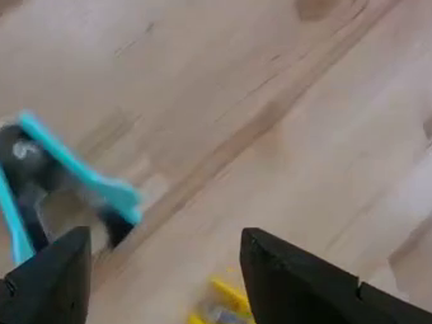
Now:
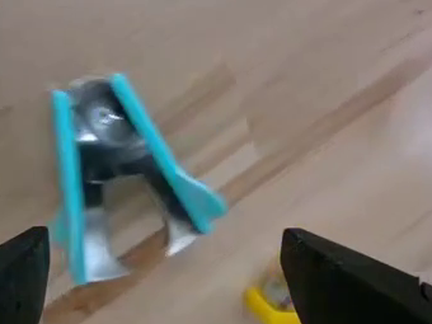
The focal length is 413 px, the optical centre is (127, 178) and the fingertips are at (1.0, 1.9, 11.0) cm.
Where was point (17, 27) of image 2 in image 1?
out of view
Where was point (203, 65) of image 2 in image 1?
[101, 112]
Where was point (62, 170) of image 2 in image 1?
out of view
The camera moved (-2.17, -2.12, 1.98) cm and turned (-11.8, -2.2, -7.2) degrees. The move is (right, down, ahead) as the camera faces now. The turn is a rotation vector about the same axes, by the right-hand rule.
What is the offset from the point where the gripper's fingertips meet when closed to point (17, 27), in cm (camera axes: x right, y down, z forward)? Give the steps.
Match in image 1: out of view, so can't triangulate
Depth by eye ≈ 9.9 cm
Right of the camera = (x - centre x) · depth / focal length = (17 - 127) · 9.9 / 413 = -2.6 cm
Down from the camera = (y - centre y) · depth / focal length = (27 - 178) · 9.9 / 413 = -3.6 cm
From the fingertips = (right, down, depth) - fingertips = (-2.6, -3.6, 9.9) - (1.0, 1.9, 11.0) = (-3.6, -5.5, -1.1) cm
Between the fingers? no
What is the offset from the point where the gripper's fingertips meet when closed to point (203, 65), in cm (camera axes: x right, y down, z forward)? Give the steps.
Match in image 1: (101, 112)
Lens distortion: small
Without the rotation = (101, 112) rotated by (11.8, 2.2, 7.2) degrees = (130, 19)
Parallax in x = 130 - 203 = -73 px
Pixels from centre = 130 - 127 = 3 px
Depth = (focal length · move right - pixels from centre · move ahead) / parallax = (413 · (-2.17) - 3 · 1.98) / (-73) = (-896.21 - 5.94) / (-73) = -902.15 / (-73) = 12.4 cm
Right of the camera = (x - centre x) · depth / focal length = (203 - 127) · 12.4 / 413 = 2.3 cm
Down from the camera = (y - centre y) · depth / focal length = (65 - 178) · 12.4 / 413 = -3.4 cm
From the fingertips = (right, down, depth) - fingertips = (2.3, -3.4, 12.4) - (1.0, 1.9, 11.0) = (1.3, -5.3, 1.4) cm
Between the fingers? no
